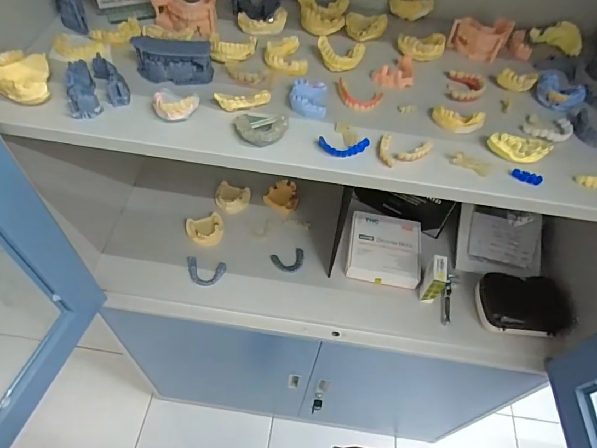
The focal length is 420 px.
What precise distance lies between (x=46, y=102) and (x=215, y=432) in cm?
116.4

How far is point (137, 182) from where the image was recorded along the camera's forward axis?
2.911 ft

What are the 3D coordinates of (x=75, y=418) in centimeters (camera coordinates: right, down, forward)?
(-61.5, 53.5, 117.0)

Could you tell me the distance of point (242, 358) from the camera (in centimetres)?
142.2

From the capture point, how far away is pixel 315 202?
2.998 feet

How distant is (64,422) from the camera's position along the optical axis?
1146 mm

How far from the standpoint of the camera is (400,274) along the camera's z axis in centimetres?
79.5

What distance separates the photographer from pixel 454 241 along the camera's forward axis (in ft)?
2.84

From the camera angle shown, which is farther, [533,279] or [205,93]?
[533,279]

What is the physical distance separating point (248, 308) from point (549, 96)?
57.4 centimetres

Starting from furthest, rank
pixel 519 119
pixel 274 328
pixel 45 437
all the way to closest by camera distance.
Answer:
pixel 45 437
pixel 274 328
pixel 519 119

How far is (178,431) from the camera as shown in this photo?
51.94 inches

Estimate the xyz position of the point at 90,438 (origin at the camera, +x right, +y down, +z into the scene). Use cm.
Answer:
(-58.3, 60.1, 118.7)

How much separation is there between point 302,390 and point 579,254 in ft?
3.09

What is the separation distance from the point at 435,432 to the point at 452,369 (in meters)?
0.21

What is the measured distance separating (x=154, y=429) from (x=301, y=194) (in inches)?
35.73

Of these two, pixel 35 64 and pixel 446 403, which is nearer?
pixel 35 64

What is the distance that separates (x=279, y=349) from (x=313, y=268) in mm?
696

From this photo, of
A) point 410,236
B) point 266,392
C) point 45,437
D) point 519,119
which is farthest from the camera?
point 266,392

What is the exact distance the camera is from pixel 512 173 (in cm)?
46.9

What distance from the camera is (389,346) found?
0.76 m

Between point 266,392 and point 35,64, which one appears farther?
point 266,392

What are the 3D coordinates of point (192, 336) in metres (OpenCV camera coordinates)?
(-0.343, 0.363, 1.376)
